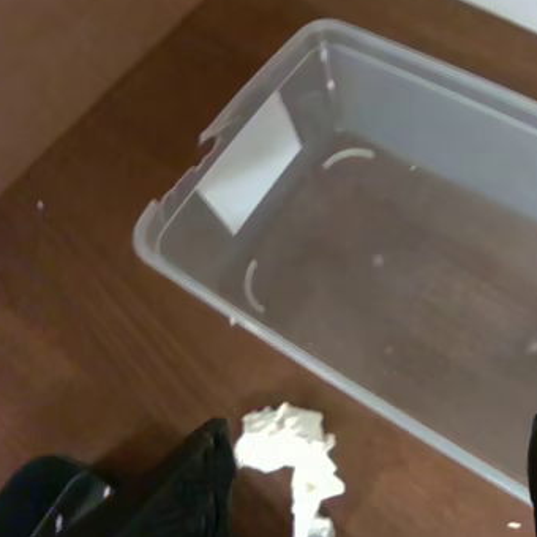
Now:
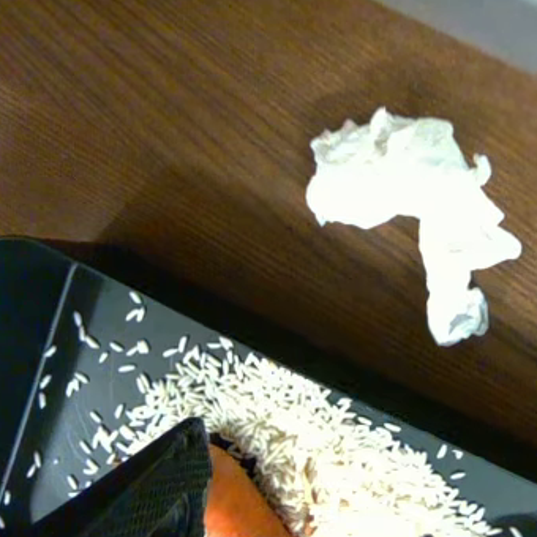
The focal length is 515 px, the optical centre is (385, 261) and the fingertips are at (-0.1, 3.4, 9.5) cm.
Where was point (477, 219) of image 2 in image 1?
[323, 470]
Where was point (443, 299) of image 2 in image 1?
[304, 521]
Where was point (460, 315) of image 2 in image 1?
[314, 534]
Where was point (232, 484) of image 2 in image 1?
out of view
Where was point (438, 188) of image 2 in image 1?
[304, 450]
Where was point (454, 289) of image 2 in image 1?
[309, 513]
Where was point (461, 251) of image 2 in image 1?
[314, 489]
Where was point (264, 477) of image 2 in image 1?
out of view
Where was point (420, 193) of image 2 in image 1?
[295, 452]
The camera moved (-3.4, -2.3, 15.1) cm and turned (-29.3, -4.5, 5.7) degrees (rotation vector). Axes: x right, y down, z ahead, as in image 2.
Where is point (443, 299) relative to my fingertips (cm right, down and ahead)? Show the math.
In image 1: (304, 521)
Lens distortion: small
With the camera's turn undone = (304, 521) rotated by (29.3, 4.5, -5.7) degrees = (363, 242)
Disparity in x = 363 - 443 = -80 px
Pixels from centre = 363 - 385 = -22 px
Depth = (focal length * move right - pixels from centre * move ahead) / disparity = (515 * (-3.4) - (-22) * 15.1) / (-80) = (-1751 - (-332.2)) / (-80) = -1418.8 / (-80) = 17.7 cm
Right of the camera = (x - centre x) * depth / focal length = (443 - 385) * 17.7 / 515 = 2.0 cm
Down from the camera = (y - centre y) * depth / focal length = (299 - 261) * 17.7 / 515 = 1.3 cm
Offset = (right, down, depth) - fingertips = (2.0, 1.3, 17.7) - (-0.1, 3.4, 9.5) = (2.1, -2.1, 8.2) cm
Would closing now pinch that exact spot? no
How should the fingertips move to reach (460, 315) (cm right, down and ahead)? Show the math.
In image 1: (314, 534)
Lens distortion: small
With the camera's turn undone = (314, 534) rotated by (29.3, 4.5, -5.7) degrees = (373, 251)
Disparity in x = 373 - 460 = -87 px
Pixels from centre = 373 - 385 = -12 px
Depth = (focal length * move right - pixels from centre * move ahead) / disparity = (515 * (-3.4) - (-12) * 15.1) / (-87) = (-1751 - (-181.2)) / (-87) = -1569.8 / (-87) = 18.0 cm
Right of the camera = (x - centre x) * depth / focal length = (460 - 385) * 18.0 / 515 = 2.6 cm
Down from the camera = (y - centre y) * depth / focal length = (315 - 261) * 18.0 / 515 = 1.9 cm
Offset = (right, down, depth) - fingertips = (2.6, 1.9, 18.0) - (-0.1, 3.4, 9.5) = (2.7, -1.5, 8.5) cm
Would closing now pinch that exact spot? no
